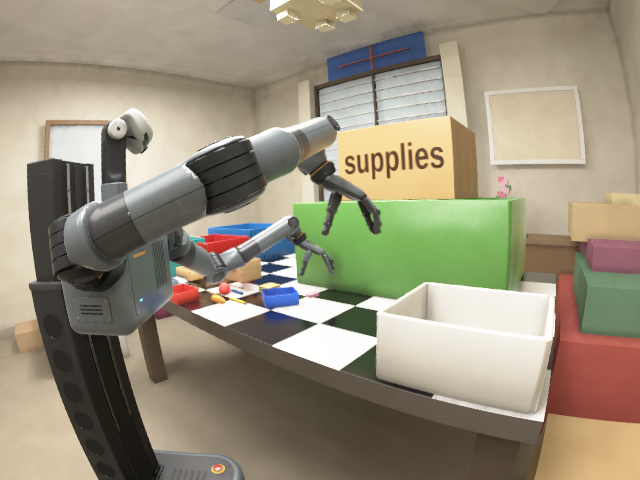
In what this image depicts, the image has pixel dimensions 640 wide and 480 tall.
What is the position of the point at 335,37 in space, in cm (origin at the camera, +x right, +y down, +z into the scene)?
(16.1, -210.8, 300.6)

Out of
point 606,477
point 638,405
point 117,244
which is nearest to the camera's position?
point 117,244

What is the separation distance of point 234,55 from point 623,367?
4.185 meters

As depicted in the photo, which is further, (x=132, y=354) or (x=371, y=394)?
(x=132, y=354)

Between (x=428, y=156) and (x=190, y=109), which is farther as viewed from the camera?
(x=190, y=109)

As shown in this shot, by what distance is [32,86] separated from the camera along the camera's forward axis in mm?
2222

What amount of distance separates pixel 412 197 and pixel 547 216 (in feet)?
6.453

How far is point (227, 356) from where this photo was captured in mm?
2256

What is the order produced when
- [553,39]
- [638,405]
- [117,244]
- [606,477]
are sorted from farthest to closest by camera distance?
[553,39] → [638,405] → [606,477] → [117,244]

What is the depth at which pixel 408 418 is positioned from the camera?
1466 millimetres

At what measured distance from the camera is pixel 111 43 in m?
2.400

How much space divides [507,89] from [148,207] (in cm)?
311.4

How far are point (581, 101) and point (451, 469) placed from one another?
2.888 metres

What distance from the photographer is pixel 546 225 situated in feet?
7.957

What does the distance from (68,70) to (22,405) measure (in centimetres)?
321.3

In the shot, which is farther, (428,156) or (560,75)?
(560,75)

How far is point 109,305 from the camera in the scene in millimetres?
530

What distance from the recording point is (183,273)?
1.537m

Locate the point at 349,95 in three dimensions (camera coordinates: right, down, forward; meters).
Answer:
(0.329, -1.613, 3.451)

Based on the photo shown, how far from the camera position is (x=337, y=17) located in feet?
6.132

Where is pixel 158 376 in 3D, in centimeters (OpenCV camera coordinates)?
(-103.7, 87.7, 183.1)

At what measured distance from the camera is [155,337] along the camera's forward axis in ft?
5.995

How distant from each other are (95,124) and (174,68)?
120.1cm
